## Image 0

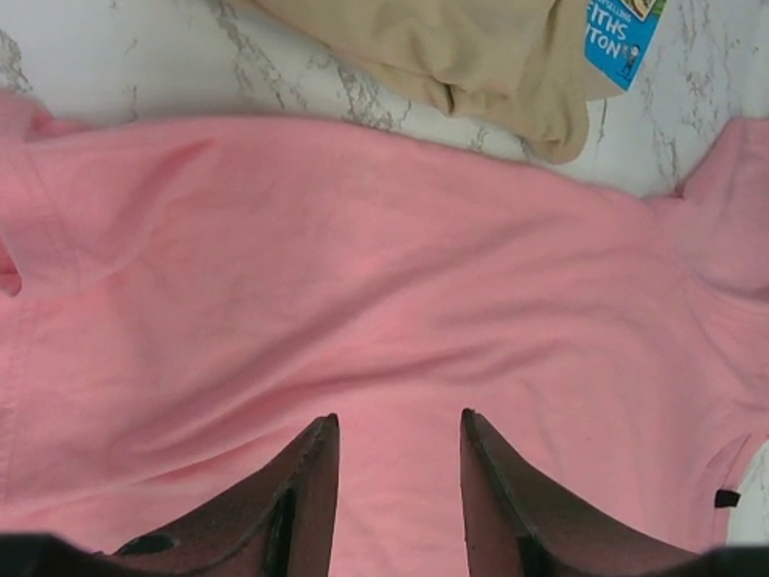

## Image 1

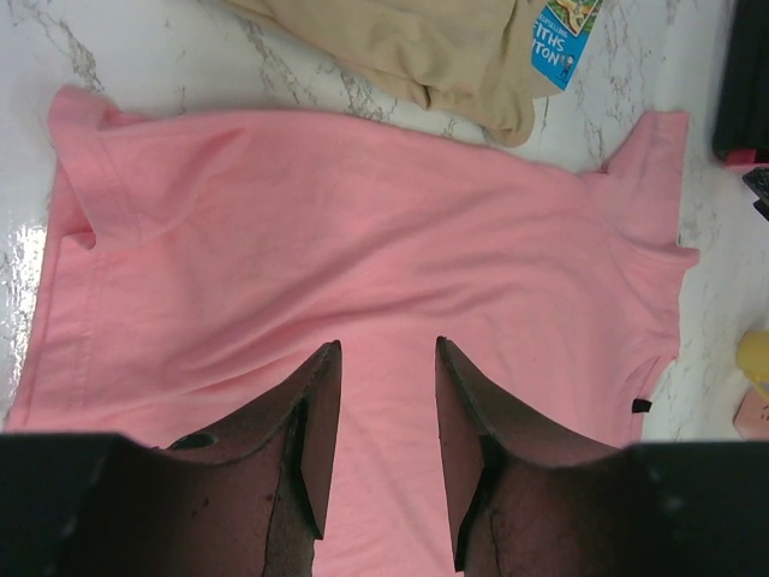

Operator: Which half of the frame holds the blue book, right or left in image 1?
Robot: right
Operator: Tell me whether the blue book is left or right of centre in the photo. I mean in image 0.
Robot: right
